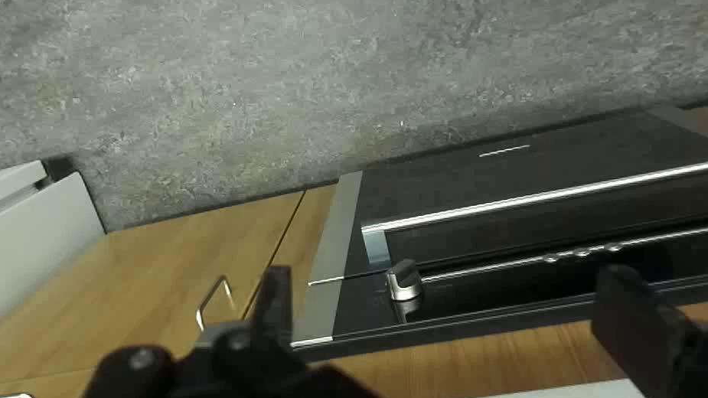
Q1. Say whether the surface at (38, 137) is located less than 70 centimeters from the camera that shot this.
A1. Nope.

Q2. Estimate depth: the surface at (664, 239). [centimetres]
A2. 60.6 centimeters.

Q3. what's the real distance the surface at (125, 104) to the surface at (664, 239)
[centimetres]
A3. 114.4 centimeters.

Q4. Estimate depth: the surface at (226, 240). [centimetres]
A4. 100.6 centimeters.

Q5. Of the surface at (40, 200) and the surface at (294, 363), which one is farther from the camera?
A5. The surface at (40, 200).

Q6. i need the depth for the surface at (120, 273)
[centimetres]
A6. 98.0 centimeters.

